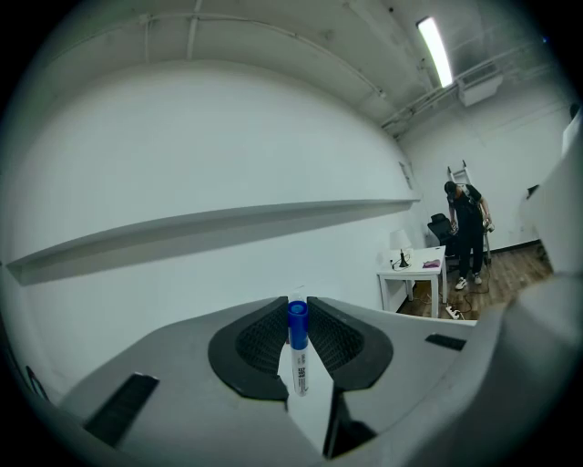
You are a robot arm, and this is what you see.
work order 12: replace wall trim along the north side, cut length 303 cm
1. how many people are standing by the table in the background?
just one
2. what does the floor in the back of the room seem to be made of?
wood or wood-look planks
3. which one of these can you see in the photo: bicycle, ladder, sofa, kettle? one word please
ladder
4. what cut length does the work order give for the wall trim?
the cut length given is 303 cm.
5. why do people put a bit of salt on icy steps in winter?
salt lowers the freezing point of water, so the ice melts and the steps get less slippery.
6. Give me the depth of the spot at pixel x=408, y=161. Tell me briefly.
The camera depth at the spot at pixel x=408, y=161 is 2.464m.
